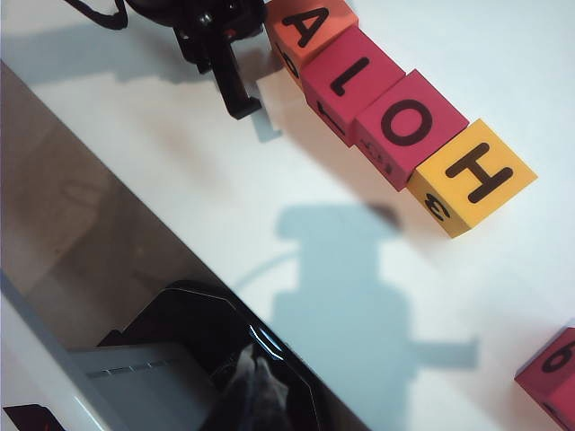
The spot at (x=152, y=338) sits 934 mm from the camera.
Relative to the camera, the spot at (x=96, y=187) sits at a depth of 1156 mm.
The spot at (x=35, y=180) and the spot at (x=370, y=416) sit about 1233 mm from each other.
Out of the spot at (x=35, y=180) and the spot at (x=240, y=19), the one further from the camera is the spot at (x=35, y=180).
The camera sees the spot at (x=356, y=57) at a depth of 271 mm.
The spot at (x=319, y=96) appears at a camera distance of 273 mm.
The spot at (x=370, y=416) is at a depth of 280 mm.
